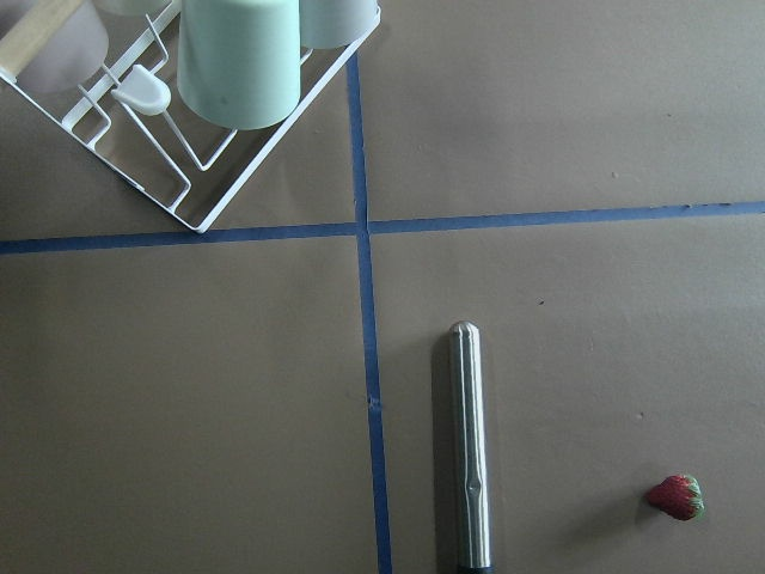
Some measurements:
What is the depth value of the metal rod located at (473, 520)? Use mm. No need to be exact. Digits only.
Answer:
395
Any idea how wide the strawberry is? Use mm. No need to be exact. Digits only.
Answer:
35
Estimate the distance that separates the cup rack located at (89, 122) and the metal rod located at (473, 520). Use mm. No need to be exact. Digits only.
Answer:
408
